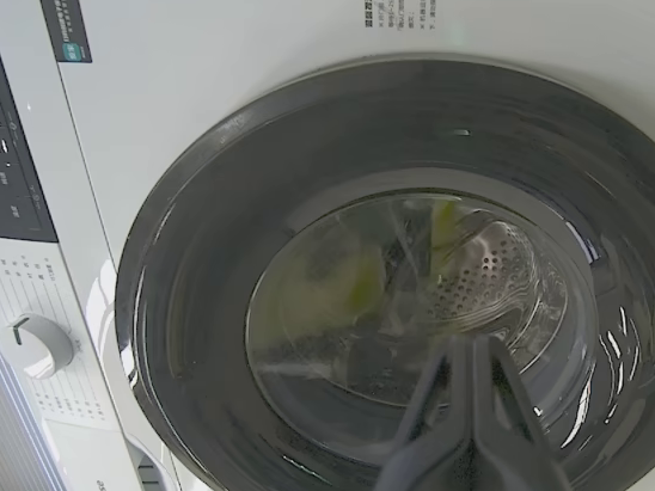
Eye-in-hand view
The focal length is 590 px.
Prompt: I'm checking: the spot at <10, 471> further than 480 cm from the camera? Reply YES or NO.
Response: NO.

